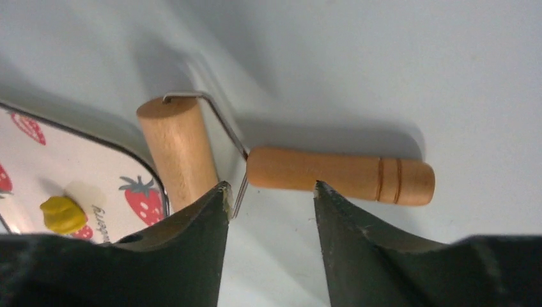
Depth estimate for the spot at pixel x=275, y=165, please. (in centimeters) 17.8 cm
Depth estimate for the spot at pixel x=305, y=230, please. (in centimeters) 24.2 cm
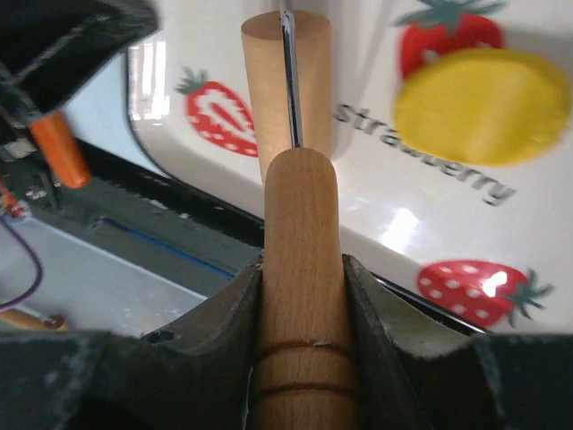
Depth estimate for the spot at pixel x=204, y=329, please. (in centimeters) 7.9 cm
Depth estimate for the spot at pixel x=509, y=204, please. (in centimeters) 21.3 cm
